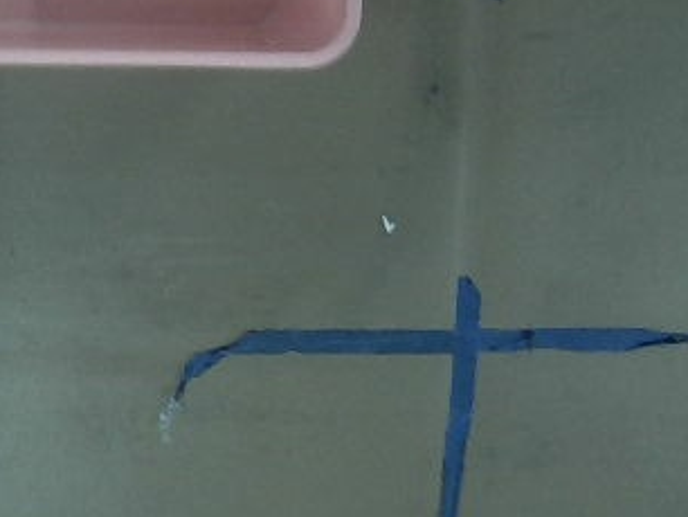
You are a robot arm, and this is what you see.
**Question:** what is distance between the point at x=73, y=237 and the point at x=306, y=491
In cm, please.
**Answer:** 14.1 centimetres

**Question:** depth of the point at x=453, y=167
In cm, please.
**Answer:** 41.1 centimetres

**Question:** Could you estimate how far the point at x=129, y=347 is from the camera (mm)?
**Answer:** 403 millimetres

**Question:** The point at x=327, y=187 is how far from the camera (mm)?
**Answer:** 403 millimetres

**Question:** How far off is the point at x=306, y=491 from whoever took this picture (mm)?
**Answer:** 430 millimetres

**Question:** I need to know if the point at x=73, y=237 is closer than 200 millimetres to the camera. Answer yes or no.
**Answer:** no

